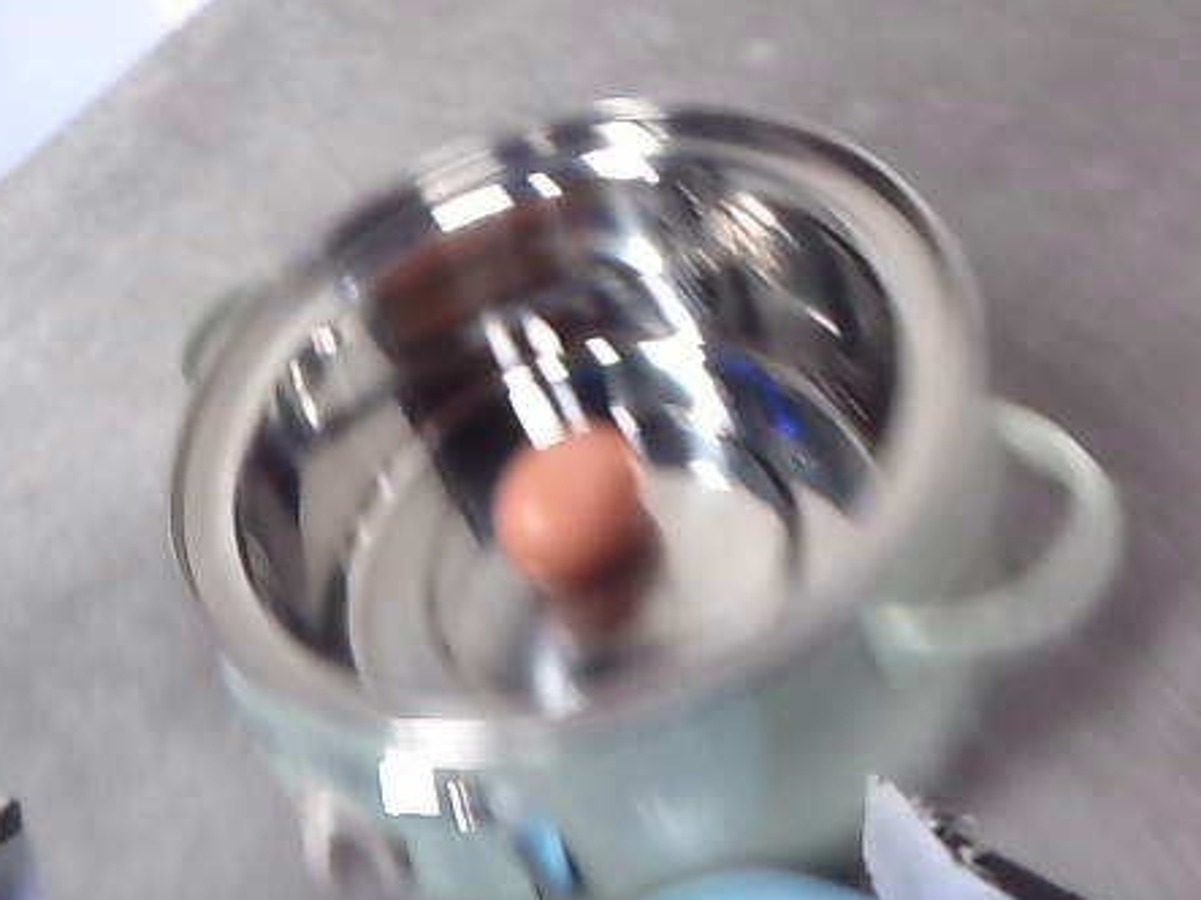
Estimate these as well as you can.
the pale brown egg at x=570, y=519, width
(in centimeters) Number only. 4.9
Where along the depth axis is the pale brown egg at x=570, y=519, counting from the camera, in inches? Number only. 15.1
